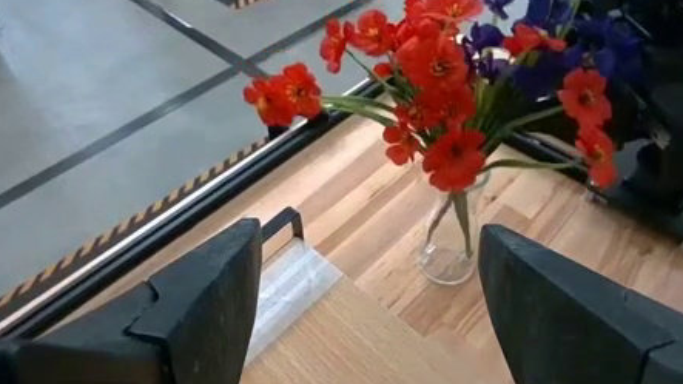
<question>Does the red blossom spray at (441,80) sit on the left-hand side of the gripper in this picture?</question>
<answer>no</answer>
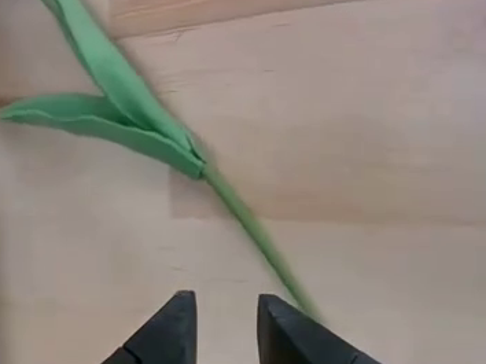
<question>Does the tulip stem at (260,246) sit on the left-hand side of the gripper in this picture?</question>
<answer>no</answer>
